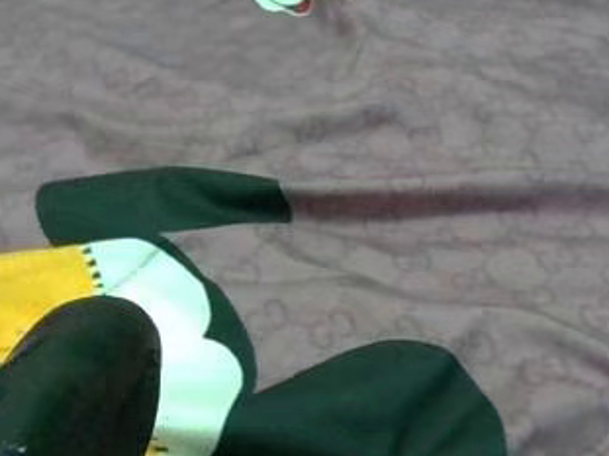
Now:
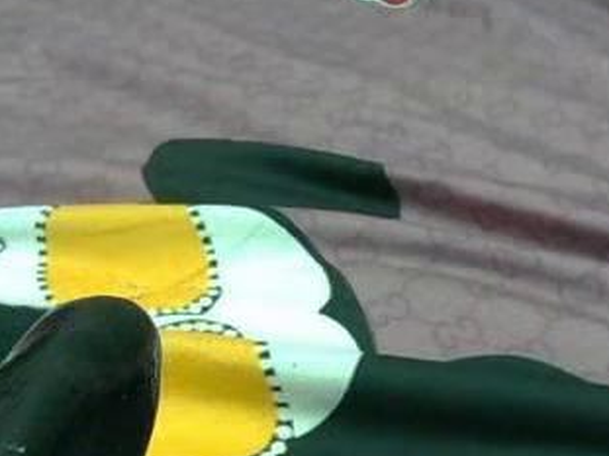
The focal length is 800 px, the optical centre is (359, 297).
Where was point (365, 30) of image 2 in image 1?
[271, 43]
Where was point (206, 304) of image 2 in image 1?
hidden
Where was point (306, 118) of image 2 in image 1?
[207, 142]
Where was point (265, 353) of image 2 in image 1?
hidden
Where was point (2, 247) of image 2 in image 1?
out of view
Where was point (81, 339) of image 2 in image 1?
on the gripper
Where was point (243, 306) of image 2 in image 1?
hidden
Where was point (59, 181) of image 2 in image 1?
out of view
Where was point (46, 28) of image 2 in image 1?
out of view
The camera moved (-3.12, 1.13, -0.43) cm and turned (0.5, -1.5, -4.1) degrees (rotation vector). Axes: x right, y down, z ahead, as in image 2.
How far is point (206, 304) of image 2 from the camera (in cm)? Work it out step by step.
Match in image 1: hidden, so can't triangulate
Estimated depth ≈ 28.2 cm
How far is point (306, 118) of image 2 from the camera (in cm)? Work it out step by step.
Match in image 1: (207, 142)
Lens distortion: small
Without the rotation = (207, 142) rotated by (-0.5, 1.5, 4.1) degrees = (240, 140)
Parallax in x = 240 − 306 = -66 px
Pixels from centre = 240 − 359 = -119 px
Depth = (focal length × move right − pixels from centre × move ahead) / parallax = (800 × (-3.12) − (-119) × (-0.43)) / (-66) = (-2496 − 51.17) / (-66) = -2547.17 / (-66) = 38.6 cm
